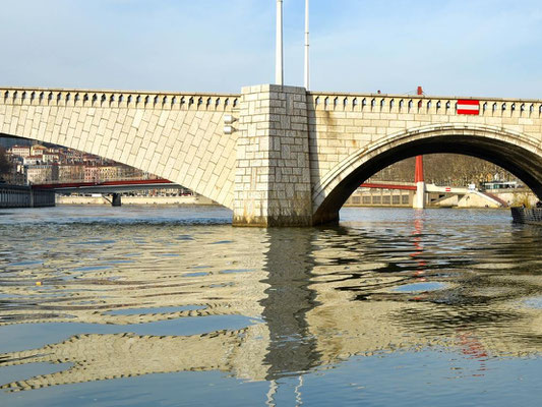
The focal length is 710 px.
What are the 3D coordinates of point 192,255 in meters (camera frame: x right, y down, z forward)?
(-1.97, 1.32, 17.89)

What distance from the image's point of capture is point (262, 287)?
11.5 meters

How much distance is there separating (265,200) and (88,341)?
26.0 meters

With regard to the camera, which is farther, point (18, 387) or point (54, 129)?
point (54, 129)

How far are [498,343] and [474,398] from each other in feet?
6.37

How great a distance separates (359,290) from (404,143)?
2571cm

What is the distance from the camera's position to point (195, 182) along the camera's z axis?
35.6m

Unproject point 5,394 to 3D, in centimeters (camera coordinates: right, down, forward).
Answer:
(-201, 144, 540)

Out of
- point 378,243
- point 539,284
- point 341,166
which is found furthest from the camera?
point 341,166

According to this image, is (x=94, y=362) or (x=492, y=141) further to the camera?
(x=492, y=141)

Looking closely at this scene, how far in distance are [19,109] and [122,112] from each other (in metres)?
5.42

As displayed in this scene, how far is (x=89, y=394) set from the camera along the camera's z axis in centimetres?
539

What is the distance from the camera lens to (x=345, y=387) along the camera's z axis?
218 inches

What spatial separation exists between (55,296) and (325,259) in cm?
776

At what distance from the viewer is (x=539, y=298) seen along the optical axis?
10237 millimetres

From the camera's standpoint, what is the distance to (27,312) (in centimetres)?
890

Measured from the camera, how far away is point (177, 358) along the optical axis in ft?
21.4

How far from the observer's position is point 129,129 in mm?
35913

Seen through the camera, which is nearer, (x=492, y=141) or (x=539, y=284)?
(x=539, y=284)

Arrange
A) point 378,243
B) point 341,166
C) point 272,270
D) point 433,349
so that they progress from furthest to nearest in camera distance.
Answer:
point 341,166 → point 378,243 → point 272,270 → point 433,349

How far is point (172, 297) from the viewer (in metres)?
10.3

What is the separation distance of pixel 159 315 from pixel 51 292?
2779 mm

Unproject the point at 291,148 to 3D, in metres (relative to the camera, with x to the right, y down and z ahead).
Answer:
(0.98, -2.67, 34.15)
